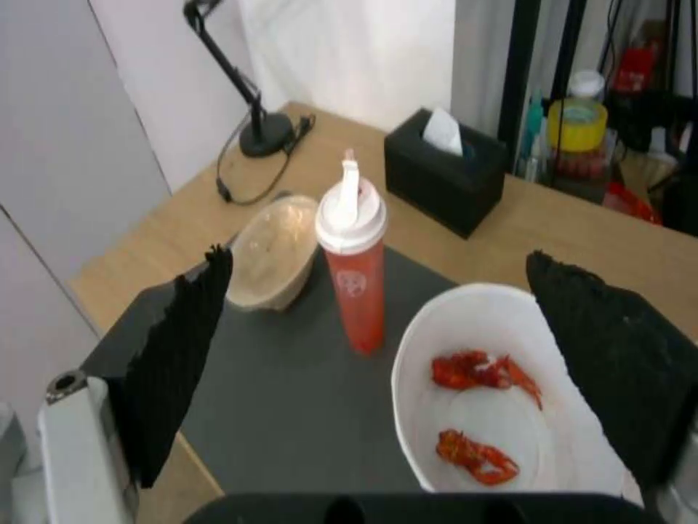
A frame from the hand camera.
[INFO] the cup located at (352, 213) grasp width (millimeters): 73
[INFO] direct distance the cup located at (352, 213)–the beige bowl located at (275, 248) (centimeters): 27.9
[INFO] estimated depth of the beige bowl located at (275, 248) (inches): 25.9
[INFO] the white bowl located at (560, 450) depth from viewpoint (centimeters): 41.7
